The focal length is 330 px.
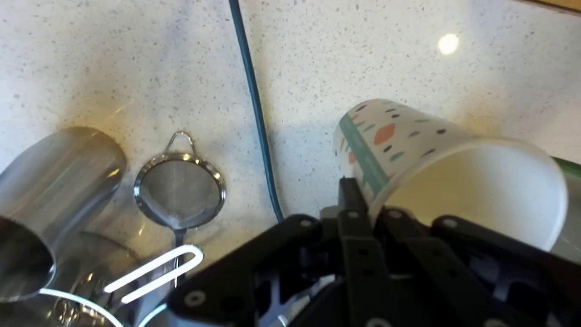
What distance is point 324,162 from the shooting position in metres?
0.402

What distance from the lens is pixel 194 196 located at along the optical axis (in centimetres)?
37.0

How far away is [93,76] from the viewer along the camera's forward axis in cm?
32.7

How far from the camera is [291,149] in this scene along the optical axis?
1.276ft

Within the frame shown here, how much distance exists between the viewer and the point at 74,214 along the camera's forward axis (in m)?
0.266

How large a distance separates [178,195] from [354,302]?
12.63 inches

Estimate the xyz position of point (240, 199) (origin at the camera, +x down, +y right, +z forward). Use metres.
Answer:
(0.042, -0.065, 0.410)

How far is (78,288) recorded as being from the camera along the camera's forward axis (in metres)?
0.333

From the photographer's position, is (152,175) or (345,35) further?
(152,175)

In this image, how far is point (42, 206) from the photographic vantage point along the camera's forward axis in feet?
0.792

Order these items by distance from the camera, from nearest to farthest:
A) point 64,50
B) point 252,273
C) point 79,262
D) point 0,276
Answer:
point 252,273
point 0,276
point 64,50
point 79,262

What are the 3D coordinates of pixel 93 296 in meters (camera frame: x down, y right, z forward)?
(0.131, -0.199, 0.333)

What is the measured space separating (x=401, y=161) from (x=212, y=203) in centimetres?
28.5

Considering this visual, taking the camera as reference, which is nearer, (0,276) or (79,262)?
(0,276)

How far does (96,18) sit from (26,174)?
0.151 metres

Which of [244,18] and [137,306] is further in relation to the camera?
[137,306]

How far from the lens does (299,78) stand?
0.353 m

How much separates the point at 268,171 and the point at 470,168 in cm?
23.6

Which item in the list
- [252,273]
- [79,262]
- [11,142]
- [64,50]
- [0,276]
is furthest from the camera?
[79,262]

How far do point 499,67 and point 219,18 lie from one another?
1.019 feet

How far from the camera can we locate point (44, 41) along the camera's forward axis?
308mm

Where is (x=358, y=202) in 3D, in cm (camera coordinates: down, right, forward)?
(1.6, 2.8, 14.0)

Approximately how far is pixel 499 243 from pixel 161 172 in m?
0.334
